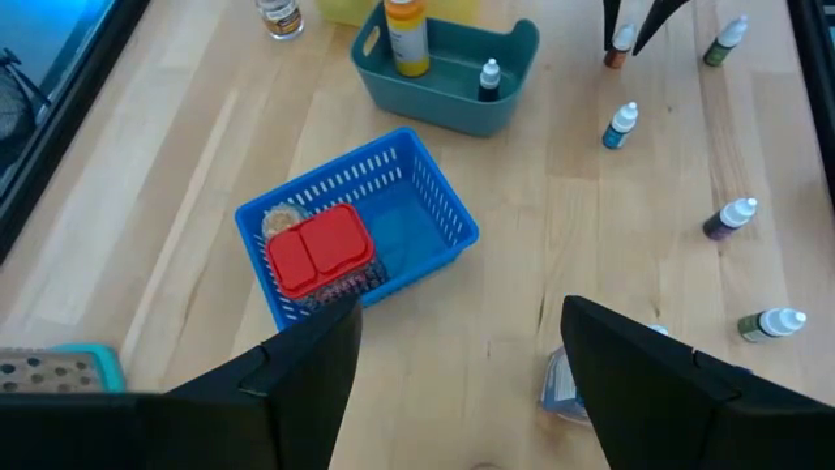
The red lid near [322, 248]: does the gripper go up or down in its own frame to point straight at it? You'd move down.
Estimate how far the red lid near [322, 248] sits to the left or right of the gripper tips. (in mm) For the red lid near [322, 248]: 74mm left.
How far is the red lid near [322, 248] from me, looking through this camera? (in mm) About 271mm from the camera.
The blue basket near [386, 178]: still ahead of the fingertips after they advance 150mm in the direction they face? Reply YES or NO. YES.
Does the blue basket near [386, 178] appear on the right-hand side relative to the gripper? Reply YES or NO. NO.
